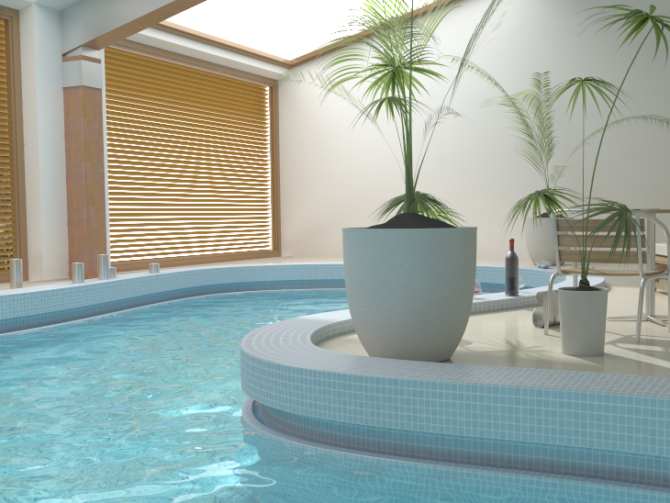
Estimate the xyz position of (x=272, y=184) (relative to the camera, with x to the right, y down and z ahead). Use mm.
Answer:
(-1063, -1130, 13945)

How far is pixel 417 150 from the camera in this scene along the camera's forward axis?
12806 millimetres

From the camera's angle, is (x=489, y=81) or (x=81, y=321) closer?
(x=81, y=321)

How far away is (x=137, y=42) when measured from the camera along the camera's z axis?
10.9 metres

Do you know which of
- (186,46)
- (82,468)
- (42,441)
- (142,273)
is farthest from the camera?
(186,46)

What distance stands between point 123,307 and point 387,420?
19.7 ft

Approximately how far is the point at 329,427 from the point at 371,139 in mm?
10075

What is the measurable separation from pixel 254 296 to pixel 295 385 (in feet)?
21.1

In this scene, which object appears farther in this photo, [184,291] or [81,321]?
[184,291]

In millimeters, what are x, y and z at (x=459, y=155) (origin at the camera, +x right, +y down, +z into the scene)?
(1919, -1479, 12486)

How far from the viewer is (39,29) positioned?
9206mm

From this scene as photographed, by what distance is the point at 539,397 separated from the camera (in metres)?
2.91

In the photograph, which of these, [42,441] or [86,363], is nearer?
[42,441]

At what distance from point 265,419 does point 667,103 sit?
9129 mm

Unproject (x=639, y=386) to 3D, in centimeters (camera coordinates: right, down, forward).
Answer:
(110, 49, 287)

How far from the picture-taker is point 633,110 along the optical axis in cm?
1124

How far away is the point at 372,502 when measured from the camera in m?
2.73

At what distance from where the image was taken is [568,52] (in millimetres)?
11629

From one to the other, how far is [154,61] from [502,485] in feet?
32.3

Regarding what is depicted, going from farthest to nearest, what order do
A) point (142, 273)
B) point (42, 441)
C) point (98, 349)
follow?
point (142, 273) → point (98, 349) → point (42, 441)

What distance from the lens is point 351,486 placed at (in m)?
2.90

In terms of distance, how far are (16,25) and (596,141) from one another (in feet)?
25.1

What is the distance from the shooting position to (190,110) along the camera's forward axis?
12.3 metres
